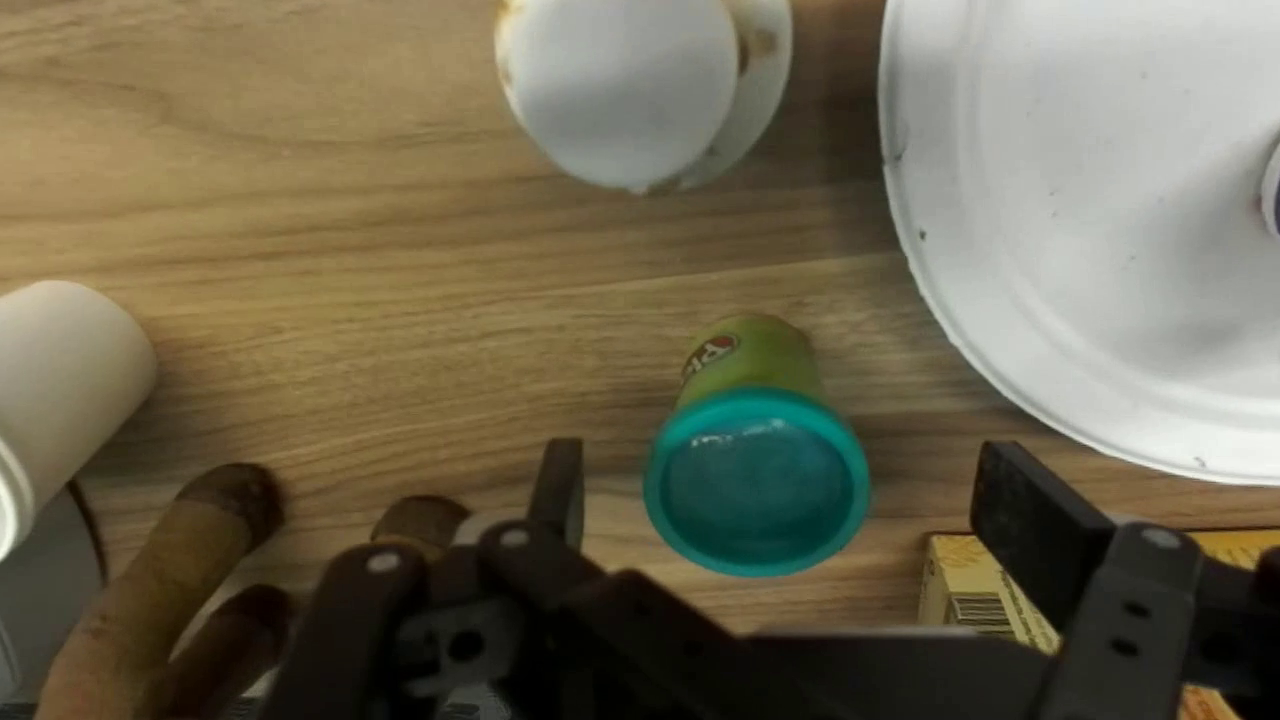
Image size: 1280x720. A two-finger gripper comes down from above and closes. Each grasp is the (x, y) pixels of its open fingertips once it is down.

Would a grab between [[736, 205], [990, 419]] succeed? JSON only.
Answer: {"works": false, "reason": "slips"}

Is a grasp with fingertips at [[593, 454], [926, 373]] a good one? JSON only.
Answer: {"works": true}

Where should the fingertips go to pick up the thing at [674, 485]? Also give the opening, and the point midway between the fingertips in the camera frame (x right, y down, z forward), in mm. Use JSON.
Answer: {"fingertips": [[613, 424], [899, 416]], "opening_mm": 73, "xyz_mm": [28, 14, 189]}

